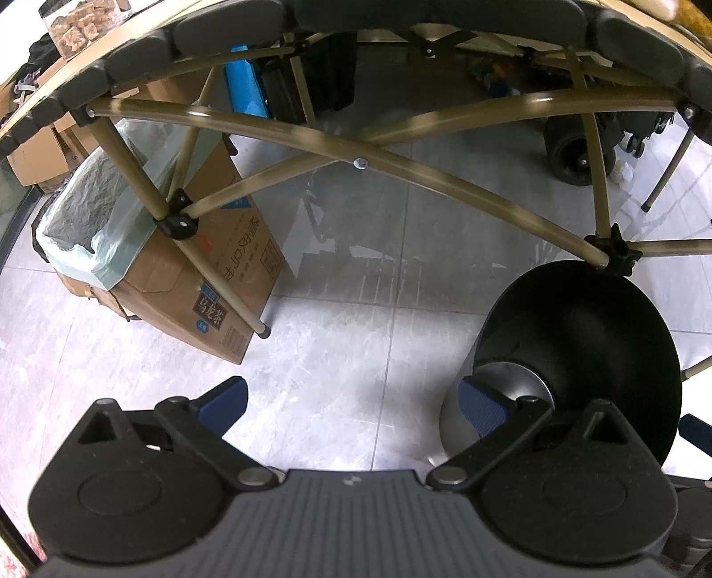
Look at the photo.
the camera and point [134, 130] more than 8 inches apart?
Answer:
Yes.
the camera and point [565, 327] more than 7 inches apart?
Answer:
Yes.
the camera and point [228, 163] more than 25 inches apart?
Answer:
No.
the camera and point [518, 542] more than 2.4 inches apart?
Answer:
No.
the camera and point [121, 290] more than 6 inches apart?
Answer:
Yes.
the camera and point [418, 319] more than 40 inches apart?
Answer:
No.
